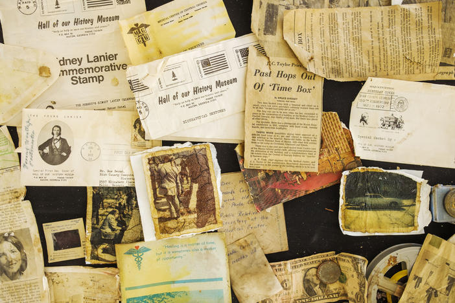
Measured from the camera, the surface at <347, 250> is 531mm away.
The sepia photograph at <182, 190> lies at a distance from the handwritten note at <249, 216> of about 93mm.
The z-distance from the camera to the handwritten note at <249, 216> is 524mm.
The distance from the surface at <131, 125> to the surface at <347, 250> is 322mm.
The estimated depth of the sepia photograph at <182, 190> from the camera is 504mm.
